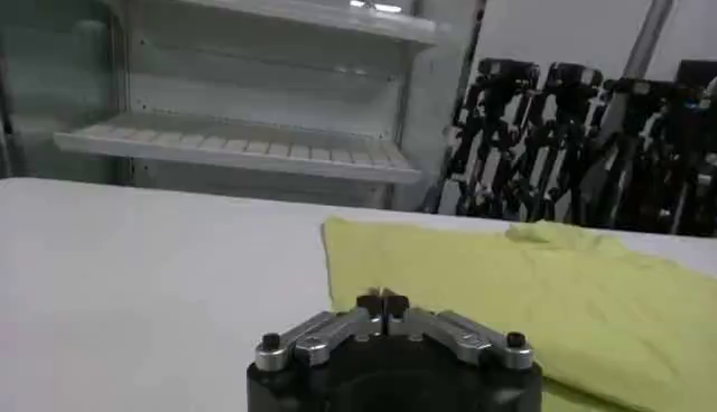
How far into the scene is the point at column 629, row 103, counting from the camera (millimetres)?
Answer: 1242mm.
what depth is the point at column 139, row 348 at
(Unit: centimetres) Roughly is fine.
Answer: It's roughly 25cm from the lens.
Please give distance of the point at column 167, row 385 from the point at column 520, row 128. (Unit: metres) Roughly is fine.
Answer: The distance is about 1.03m.
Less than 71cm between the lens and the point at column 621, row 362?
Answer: yep
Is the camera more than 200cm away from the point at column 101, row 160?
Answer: nope
